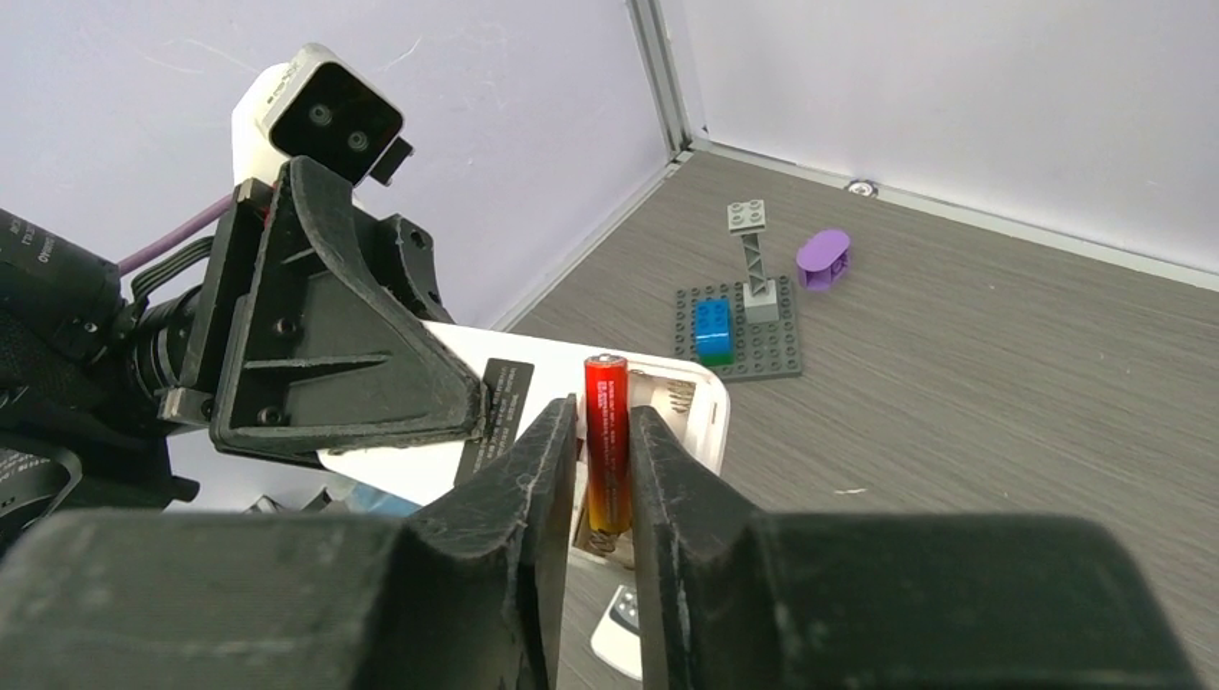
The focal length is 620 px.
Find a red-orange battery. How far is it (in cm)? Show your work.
Position in the image: (607, 374)
Edges: (607, 354), (609, 535)
Apparent span = √((609 - 607)² + (535 - 354)²) = 181 px
Actual span ≈ 4.2 cm
Depth = focal length × actual span / apparent span = 620 × 4.2 / 181 = 14.4 cm
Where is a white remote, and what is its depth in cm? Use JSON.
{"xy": [615, 636], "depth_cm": 48.4}
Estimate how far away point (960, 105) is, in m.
0.609
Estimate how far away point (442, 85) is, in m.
0.655
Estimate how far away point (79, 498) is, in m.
0.237
